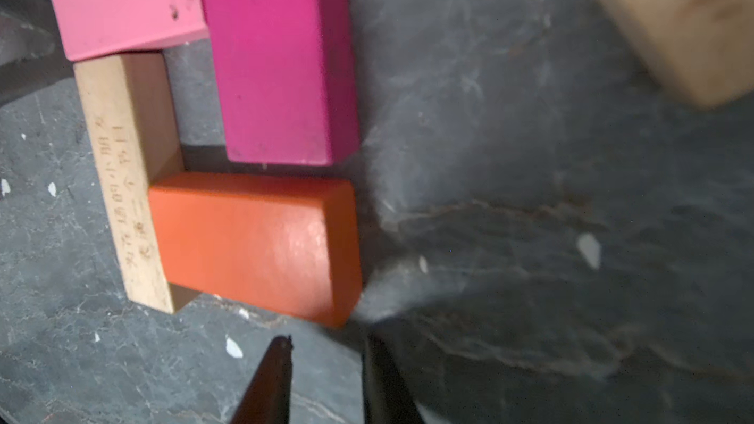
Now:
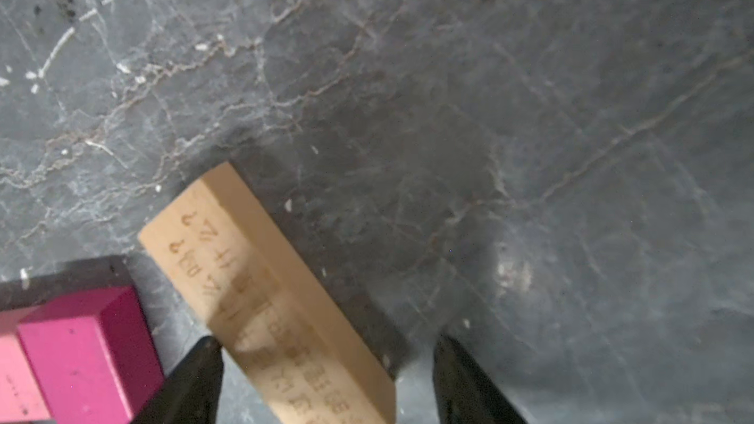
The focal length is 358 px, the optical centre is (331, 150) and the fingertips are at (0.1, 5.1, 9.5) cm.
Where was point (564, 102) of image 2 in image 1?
out of view
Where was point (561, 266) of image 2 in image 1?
out of view
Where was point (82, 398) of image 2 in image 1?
out of view
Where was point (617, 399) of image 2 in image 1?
out of view
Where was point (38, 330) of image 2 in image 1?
out of view
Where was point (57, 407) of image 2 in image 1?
[213, 0]
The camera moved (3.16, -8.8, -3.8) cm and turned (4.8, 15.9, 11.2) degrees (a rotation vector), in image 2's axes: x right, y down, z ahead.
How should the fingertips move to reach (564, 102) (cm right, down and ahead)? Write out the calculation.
In image 1: out of view, so can't triangulate
Depth ≈ 7.8 cm
Right of the camera = (x - centre x) × depth / focal length = (564 - 331) × 7.8 / 358 = 5.1 cm
Down from the camera = (y - centre y) × depth / focal length = (102 - 150) × 7.8 / 358 = -1.0 cm
Offset = (right, down, depth) - fingertips = (5.1, -1.0, 7.8) - (0.1, 5.1, 9.5) = (5.0, -6.1, -1.7) cm
Between the fingers? no
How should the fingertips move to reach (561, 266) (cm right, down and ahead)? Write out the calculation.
In image 1: out of view, so can't triangulate
Depth ≈ 8.6 cm
Right of the camera ≈ 5.5 cm
Down from the camera ≈ 2.6 cm
Offset = (right, down, depth) - fingertips = (5.5, 2.6, 8.6) - (0.1, 5.1, 9.5) = (5.4, -2.5, -0.9) cm
Between the fingers? no
